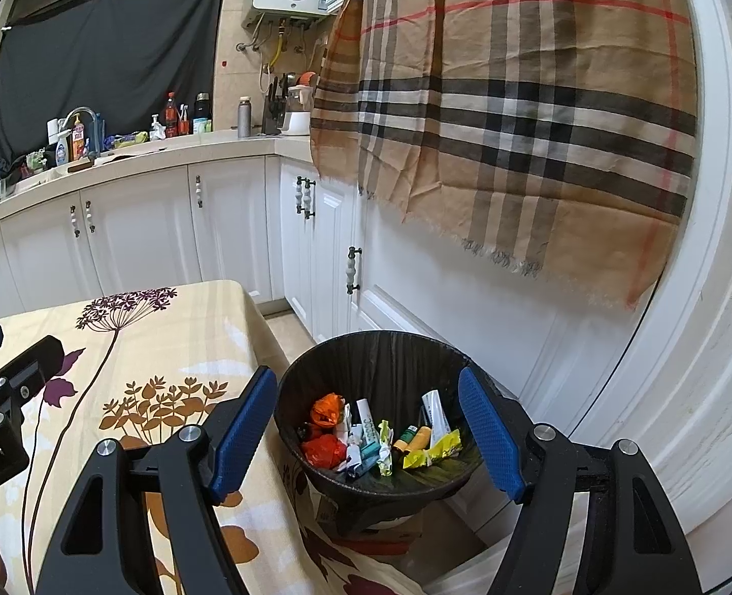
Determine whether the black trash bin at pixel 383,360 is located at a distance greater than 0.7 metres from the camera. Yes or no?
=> No
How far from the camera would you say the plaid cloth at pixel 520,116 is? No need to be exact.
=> Around 0.26 metres
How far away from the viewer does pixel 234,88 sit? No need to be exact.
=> Around 1.26 metres
